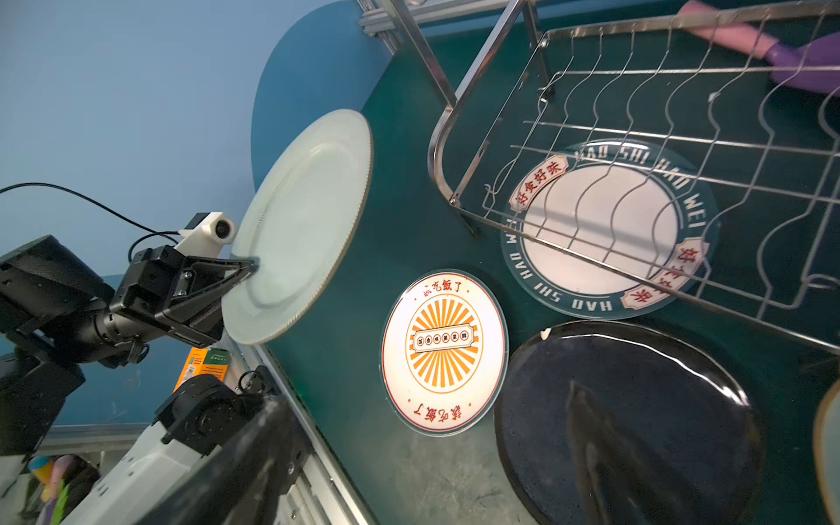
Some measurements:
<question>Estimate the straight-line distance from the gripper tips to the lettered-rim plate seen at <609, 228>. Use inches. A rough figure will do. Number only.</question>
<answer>12</answer>
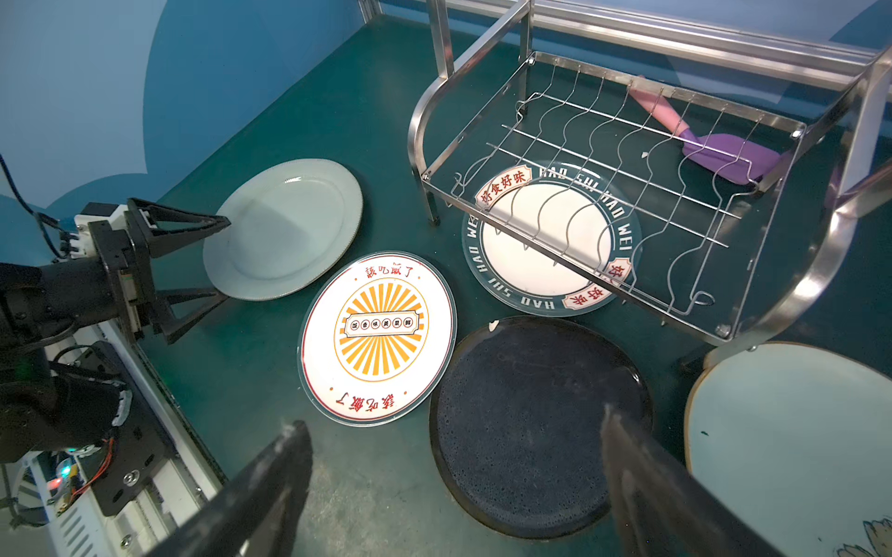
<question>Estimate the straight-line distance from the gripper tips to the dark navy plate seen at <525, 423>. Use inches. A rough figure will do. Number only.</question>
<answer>9</answer>
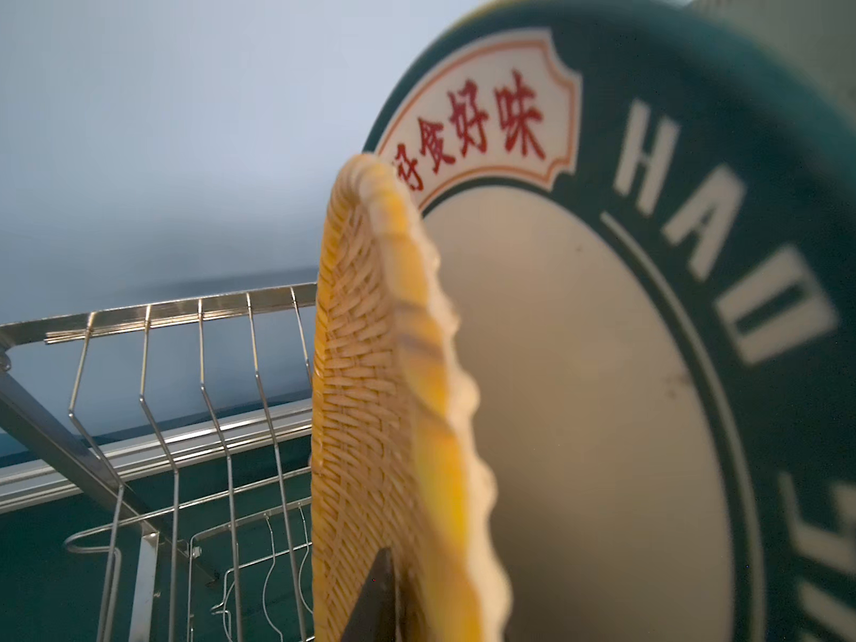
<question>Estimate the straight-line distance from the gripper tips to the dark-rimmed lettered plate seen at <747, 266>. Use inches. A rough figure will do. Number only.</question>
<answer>4</answer>
